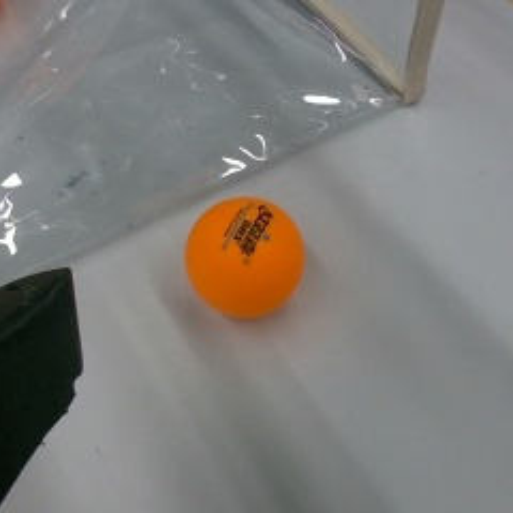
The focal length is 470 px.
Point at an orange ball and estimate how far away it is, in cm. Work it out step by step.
Position in the image: (244, 257)
Endpoints: (218, 310), (271, 203)
Span in pixels = √((271 - 218)² + (310 - 203)²) = 119 px
True span ≈ 3.8 cm
Distance from the camera = focal length · true span / span in pixels = 470 · 3.8 / 119 = 15.0 cm
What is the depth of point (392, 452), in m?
0.148
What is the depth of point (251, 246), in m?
0.138
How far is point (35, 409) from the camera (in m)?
0.070
